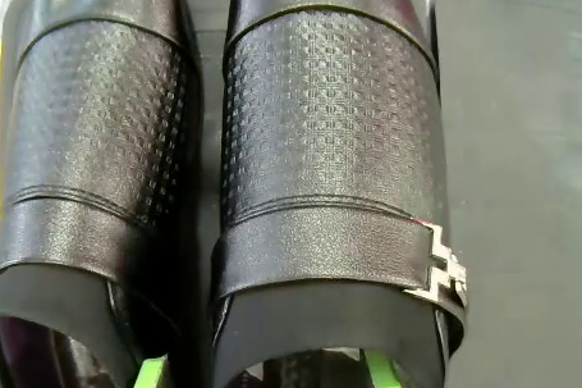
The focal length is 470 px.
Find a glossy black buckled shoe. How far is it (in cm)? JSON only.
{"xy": [337, 328], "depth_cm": 11.4}
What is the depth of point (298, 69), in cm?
14.3
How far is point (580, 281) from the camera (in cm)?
20.3
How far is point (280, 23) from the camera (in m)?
0.15
